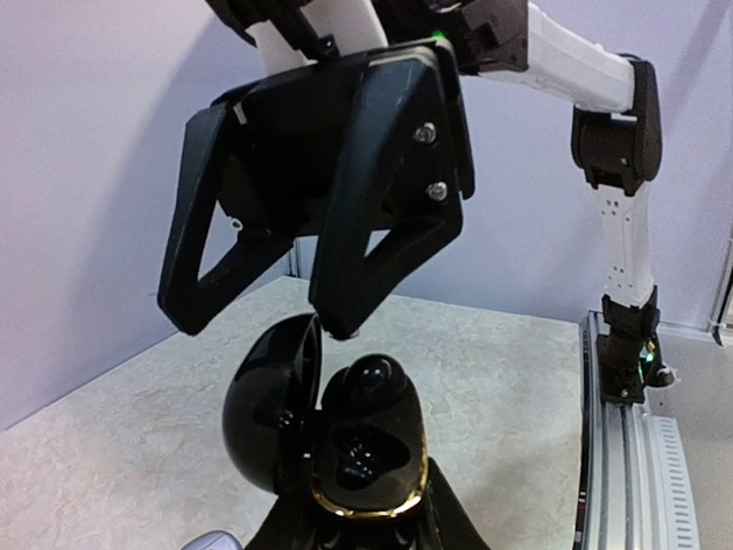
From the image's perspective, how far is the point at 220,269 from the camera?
0.127m

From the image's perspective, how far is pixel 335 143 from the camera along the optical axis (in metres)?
0.138

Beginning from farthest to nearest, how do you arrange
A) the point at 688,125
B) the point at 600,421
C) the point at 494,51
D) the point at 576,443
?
the point at 688,125 → the point at 600,421 → the point at 576,443 → the point at 494,51

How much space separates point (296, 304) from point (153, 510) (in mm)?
539

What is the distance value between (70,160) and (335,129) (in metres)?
0.577

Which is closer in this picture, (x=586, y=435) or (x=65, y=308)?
(x=586, y=435)

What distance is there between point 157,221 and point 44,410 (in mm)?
387

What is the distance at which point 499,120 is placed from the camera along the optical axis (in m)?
0.698

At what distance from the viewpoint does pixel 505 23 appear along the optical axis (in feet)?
0.623

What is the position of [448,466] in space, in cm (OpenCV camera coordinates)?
(9.1, 21.4, 40.2)

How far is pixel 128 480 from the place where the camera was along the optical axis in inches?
14.17

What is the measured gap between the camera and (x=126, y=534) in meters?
0.291

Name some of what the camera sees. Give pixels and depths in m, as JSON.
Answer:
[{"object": "black charging case", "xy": [374, 480], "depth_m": 0.068}]

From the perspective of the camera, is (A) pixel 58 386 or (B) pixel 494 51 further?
(A) pixel 58 386

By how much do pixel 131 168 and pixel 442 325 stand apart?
62.5 centimetres

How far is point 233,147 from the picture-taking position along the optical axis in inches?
5.05

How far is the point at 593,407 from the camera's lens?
0.470 m

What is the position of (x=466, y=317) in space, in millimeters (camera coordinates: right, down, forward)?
(194, 83, 751)
